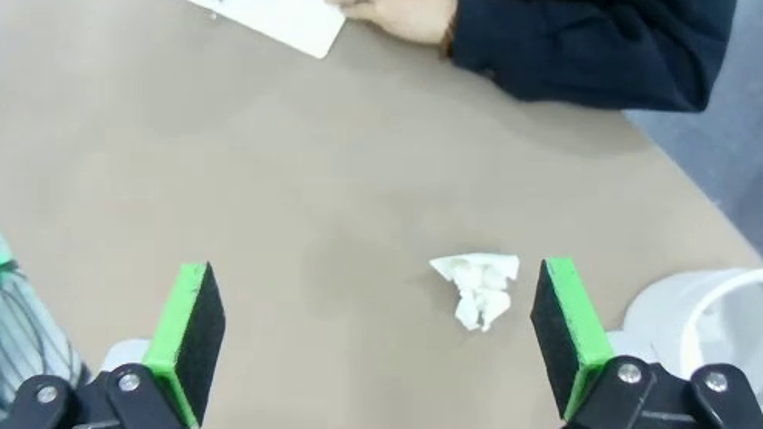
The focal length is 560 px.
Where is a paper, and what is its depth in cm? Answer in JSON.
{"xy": [482, 275], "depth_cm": 52.0}
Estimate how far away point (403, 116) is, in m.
0.552
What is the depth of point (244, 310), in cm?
50.9
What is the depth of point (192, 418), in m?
0.100
